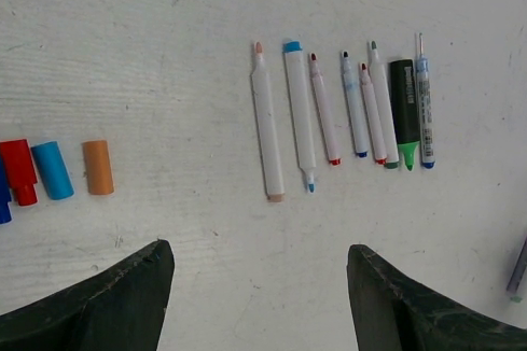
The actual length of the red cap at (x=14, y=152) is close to 3.4 centimeters.
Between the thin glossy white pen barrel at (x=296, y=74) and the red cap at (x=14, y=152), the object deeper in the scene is the thin glossy white pen barrel.
